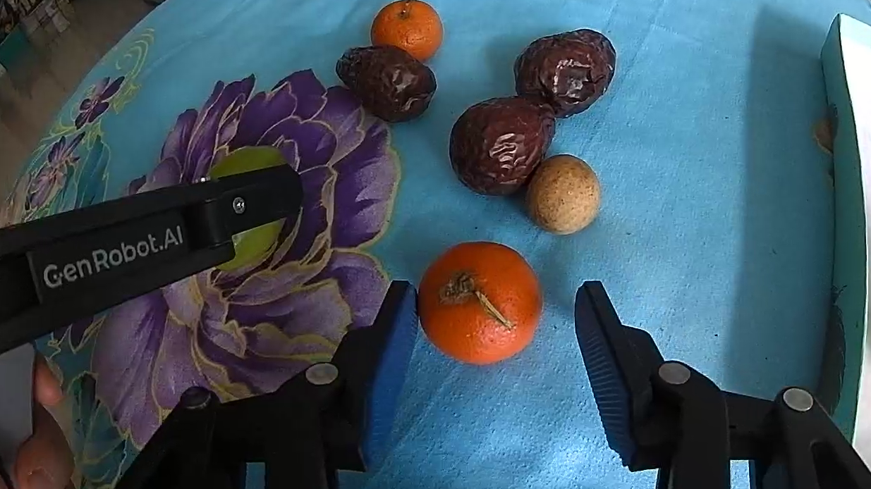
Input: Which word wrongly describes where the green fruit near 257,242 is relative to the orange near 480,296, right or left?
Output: right
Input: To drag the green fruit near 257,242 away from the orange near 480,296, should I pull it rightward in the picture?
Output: no
